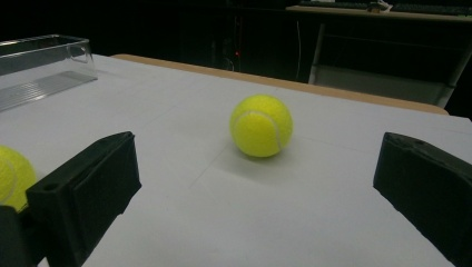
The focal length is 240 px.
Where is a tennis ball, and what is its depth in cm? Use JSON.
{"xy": [261, 125], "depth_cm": 23.0}
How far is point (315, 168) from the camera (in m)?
0.255
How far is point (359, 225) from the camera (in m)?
0.196
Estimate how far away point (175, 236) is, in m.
0.183
